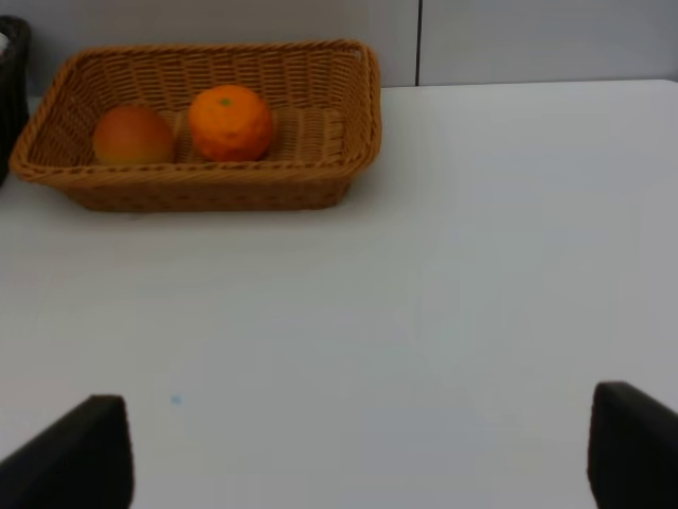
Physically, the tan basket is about 305 mm in length.
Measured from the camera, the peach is 551 mm away.
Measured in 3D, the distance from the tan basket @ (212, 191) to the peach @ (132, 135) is 89 mm.
